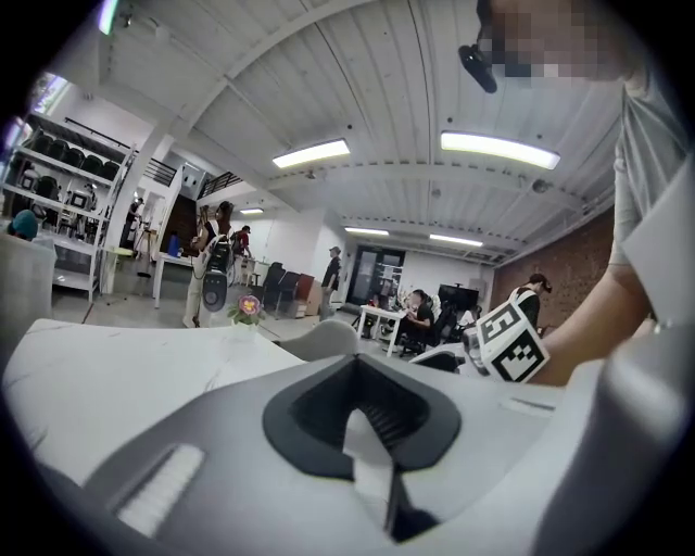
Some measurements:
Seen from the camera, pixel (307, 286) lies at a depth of 382.7 cm.
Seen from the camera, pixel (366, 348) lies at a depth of 272.8 cm.
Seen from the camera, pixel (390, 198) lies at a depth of 312.8 cm.
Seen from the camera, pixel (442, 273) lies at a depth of 455.7 cm.
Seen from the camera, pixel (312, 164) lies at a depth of 255.2 cm.
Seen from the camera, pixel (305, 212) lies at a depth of 424.6 cm.
